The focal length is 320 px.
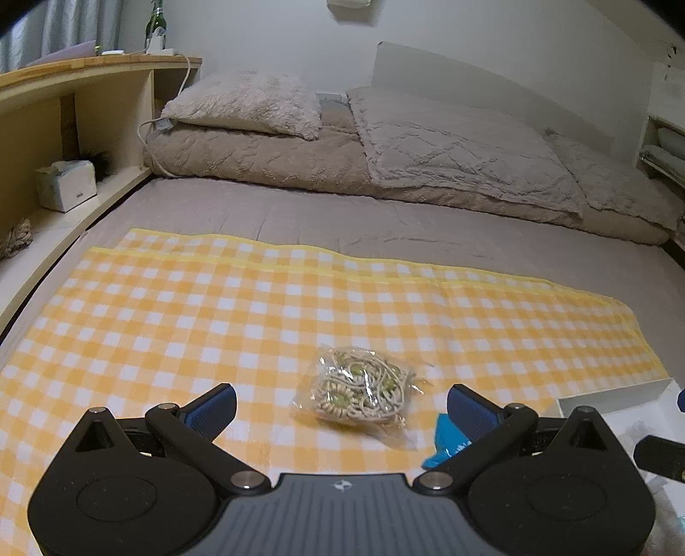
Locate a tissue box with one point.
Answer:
(64, 184)

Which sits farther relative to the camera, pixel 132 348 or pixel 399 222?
pixel 399 222

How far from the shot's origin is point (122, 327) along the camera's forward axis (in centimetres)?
28.8

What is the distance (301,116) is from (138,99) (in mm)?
398

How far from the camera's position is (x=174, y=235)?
43.4 cm

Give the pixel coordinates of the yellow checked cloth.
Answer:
[214,320]

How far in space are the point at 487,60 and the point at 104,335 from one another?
1259mm

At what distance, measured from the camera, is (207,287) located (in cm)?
36.5

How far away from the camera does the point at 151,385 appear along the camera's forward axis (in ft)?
0.82

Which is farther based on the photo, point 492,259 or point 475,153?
point 475,153

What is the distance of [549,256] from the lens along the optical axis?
0.59 metres

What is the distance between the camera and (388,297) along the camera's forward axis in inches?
16.22

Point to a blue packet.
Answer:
(445, 440)

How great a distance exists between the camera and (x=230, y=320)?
335mm

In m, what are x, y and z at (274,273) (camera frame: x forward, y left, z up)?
(0.410, 0.087, 0.051)

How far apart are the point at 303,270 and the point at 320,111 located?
51.4cm

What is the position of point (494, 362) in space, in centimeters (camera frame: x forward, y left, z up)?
(34.7, -18.2, -6.0)

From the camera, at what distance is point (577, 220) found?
75.6 cm

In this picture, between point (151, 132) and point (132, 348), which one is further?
point (151, 132)

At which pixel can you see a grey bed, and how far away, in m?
(385, 222), 0.591 m

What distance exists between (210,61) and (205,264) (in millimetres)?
834
